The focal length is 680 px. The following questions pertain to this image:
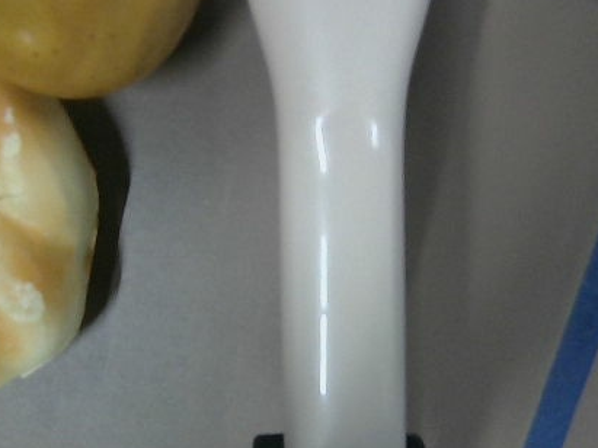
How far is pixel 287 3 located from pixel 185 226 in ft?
0.26

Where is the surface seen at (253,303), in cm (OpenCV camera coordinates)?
(-1.2, 2.1, 18.2)

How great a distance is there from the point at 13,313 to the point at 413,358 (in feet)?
0.33

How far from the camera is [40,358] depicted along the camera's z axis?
16.9 cm

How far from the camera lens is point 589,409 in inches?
6.99

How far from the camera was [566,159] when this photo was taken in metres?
0.17

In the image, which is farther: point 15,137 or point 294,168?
point 15,137

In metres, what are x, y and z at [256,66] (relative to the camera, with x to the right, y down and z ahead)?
(-0.011, -0.041, 0.175)

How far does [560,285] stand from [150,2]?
0.12 meters

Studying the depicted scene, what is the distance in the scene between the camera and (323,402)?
123mm

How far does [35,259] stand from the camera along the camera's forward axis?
163mm

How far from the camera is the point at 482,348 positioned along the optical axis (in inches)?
6.91

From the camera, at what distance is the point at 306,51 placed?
0.12m

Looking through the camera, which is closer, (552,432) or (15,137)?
(15,137)

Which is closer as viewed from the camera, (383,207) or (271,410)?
(383,207)

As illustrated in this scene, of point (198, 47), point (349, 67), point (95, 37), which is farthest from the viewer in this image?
point (198, 47)

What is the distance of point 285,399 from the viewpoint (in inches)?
5.13

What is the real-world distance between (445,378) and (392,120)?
0.08m

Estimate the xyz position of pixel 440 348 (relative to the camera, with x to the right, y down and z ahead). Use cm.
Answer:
(3.7, 3.2, 17.6)

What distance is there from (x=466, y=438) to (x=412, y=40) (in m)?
0.11

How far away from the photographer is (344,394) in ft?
0.40

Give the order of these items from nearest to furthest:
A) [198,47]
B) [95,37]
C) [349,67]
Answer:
[349,67], [95,37], [198,47]

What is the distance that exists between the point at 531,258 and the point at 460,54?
0.177ft
